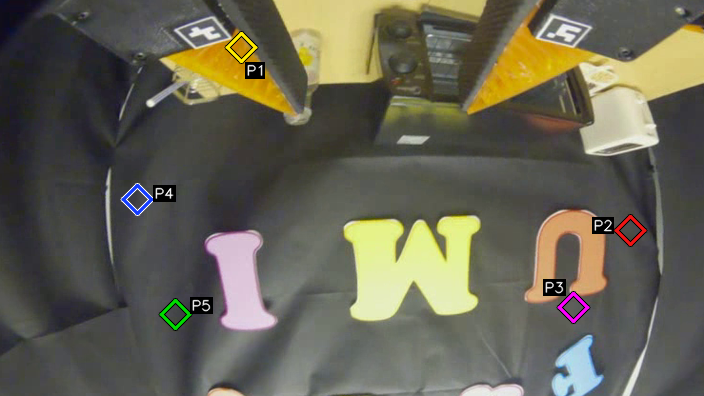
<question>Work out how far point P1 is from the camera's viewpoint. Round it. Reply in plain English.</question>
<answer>From the viewpoint of this photo, point P1 is 9 cm away.</answer>
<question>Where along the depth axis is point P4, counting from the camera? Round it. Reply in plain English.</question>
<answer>Point P4 sits 74 cm from the camera.</answer>
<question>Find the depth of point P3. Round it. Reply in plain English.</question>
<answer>Along the camera's viewing axis, point P3 is 69 cm out.</answer>
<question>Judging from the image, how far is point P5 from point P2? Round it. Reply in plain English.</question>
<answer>Between point P5 and point P2, the distance is 141 cm.</answer>
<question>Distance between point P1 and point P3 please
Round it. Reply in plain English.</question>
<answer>Straight-line distance, point P1 to point P3: 103 cm.</answer>
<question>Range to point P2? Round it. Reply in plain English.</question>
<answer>Measured from the camera, point P2 is 63 cm away.</answer>
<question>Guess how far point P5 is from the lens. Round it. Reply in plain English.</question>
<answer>Relative to the camera, point P5 sits at a depth of 73 cm.</answer>
